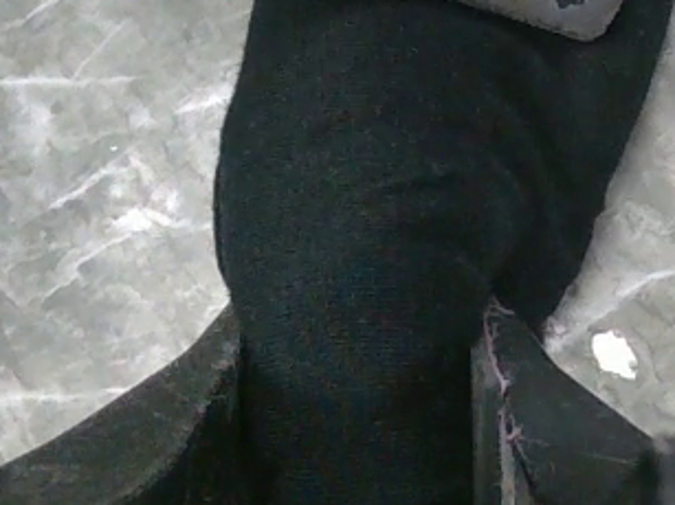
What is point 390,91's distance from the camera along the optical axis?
0.125 metres

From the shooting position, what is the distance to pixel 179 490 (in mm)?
90

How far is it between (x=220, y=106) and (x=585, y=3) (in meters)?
0.083

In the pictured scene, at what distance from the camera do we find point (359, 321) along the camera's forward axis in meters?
0.114

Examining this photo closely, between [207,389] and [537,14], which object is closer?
[207,389]

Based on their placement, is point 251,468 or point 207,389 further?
point 251,468

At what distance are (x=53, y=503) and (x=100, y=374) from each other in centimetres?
13.0

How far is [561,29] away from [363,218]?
4.2 cm

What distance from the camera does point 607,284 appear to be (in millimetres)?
154

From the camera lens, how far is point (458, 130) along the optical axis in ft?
0.414

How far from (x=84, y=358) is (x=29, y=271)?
2.4 cm

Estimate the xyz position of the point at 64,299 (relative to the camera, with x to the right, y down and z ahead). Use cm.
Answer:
(-5.6, 0.9, 20.6)

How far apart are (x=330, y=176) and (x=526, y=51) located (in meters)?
0.036

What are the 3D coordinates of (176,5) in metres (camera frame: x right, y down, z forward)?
(-0.032, -0.051, 0.196)

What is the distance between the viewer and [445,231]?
0.120 m

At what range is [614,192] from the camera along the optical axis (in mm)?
154

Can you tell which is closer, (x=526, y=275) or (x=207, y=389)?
(x=207, y=389)

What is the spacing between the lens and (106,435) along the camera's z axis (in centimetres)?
9.3

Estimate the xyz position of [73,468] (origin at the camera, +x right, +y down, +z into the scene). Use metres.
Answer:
(-0.022, 0.018, 0.083)

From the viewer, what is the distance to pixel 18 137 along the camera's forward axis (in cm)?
21.4
